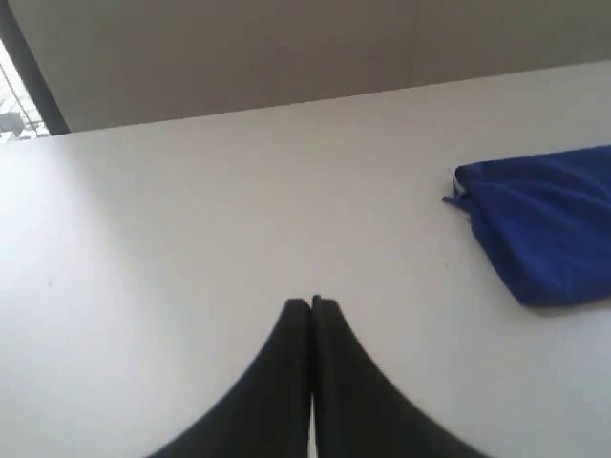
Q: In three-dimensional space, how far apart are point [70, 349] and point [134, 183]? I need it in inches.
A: 9.5
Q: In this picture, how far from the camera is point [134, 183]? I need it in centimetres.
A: 57.4
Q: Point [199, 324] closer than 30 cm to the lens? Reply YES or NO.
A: NO
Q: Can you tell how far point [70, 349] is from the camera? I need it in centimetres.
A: 38.2
